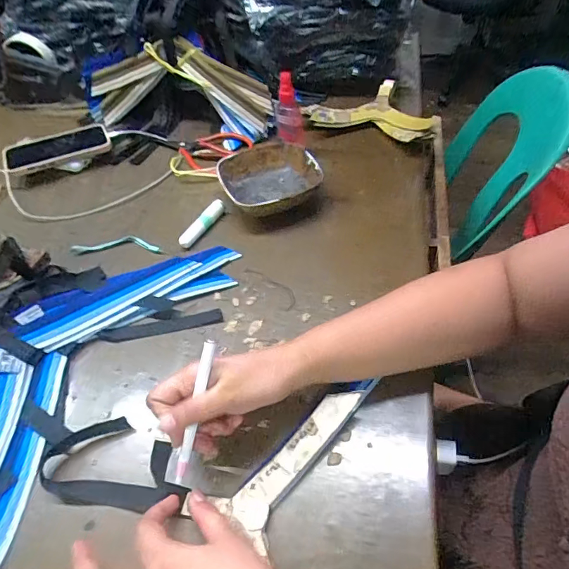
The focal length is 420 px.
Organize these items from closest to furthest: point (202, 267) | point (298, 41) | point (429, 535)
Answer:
point (429, 535) → point (202, 267) → point (298, 41)

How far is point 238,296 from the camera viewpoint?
48.7 centimetres

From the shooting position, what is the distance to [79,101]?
2.835 ft

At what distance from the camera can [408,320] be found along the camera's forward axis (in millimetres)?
342

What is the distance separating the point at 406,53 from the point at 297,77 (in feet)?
0.674

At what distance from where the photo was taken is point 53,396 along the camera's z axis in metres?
0.423

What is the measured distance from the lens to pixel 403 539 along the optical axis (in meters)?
0.305

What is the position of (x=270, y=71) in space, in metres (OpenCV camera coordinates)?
(-0.022, -0.393, 0.806)

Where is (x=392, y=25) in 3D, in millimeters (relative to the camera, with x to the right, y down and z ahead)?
(181, -425, 704)

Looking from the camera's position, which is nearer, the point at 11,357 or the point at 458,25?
the point at 11,357

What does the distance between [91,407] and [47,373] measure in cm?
6.2

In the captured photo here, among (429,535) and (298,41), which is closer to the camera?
(429,535)

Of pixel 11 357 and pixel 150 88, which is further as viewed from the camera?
pixel 150 88

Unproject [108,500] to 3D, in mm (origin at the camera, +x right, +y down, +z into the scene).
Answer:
(-144, 179, 351)

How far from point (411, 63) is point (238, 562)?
0.860m

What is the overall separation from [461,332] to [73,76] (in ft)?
2.824

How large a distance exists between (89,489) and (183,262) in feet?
0.858

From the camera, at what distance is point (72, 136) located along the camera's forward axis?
73.6cm

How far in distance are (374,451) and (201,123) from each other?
656 millimetres

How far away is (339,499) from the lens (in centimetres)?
32.7

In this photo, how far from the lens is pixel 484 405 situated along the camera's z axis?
1.629ft

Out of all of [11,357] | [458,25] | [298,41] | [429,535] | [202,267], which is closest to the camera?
[429,535]

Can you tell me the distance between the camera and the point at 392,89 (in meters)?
0.717
